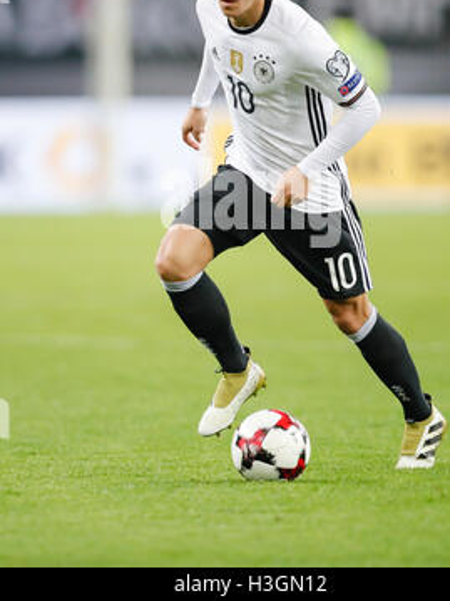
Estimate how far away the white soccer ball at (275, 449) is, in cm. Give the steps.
Opposite edges: (230, 444), (310, 444)
Physical size ~ 30.2 cm
Size in pixels = 310 - 230 = 80 px
Focal length ~ 2880 px
Distance = focal length * physical size / size in pixels = 2880 * 30.2 / 80 = 1087.2 cm
